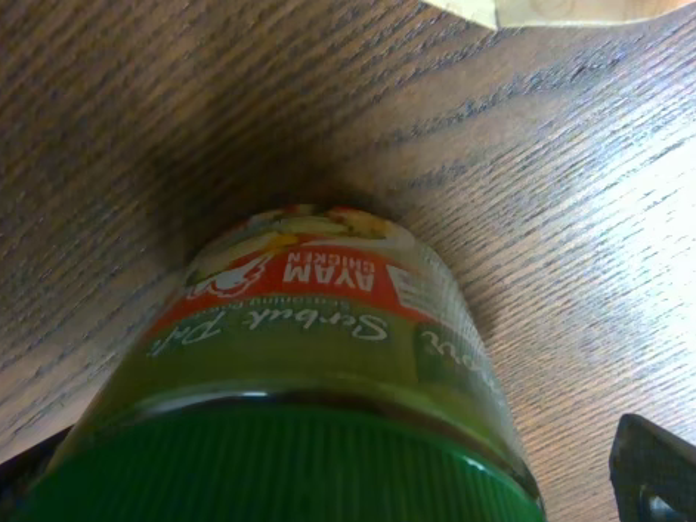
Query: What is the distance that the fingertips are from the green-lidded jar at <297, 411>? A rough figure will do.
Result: 53 mm.
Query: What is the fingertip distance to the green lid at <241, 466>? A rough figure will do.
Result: Looks like 56 mm.
